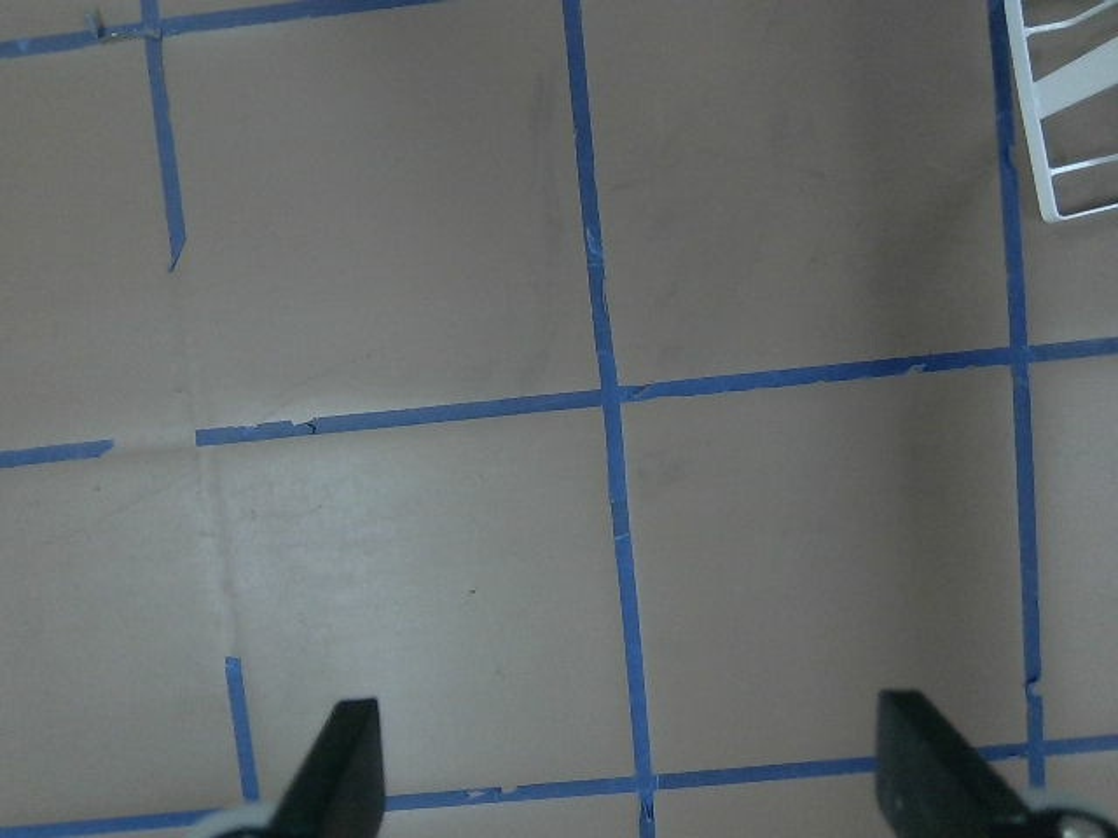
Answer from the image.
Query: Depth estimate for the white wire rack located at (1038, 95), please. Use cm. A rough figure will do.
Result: 44 cm
